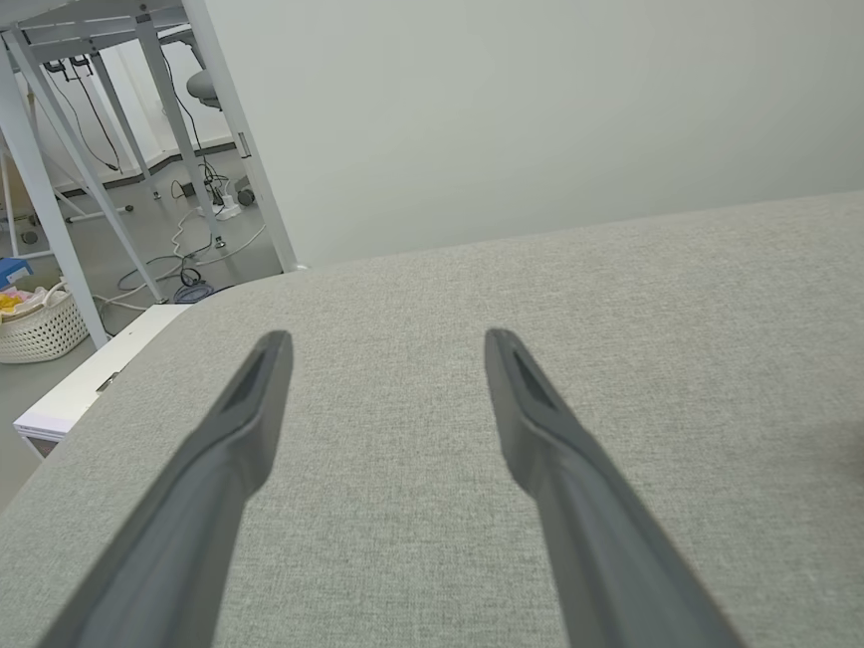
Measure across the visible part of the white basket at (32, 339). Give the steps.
Physical size ≈ 13.2 cm
Edges: (23, 314), (40, 361)
Size in the image = √((40 - 23)² + (361 - 314)²) = 50 px
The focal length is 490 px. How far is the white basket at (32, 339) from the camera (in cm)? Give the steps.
Depth = focal length · physical size / size in the image = 490 · 13.2 / 50 = 129.4 cm
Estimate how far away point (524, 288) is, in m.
0.349
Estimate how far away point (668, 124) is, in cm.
56.7
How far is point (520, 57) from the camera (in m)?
0.557
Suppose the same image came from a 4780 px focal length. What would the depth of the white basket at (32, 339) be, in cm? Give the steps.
Depth = focal length · physical size / size in the image = 4780 · 13.2 / 50 = 1261.9 cm
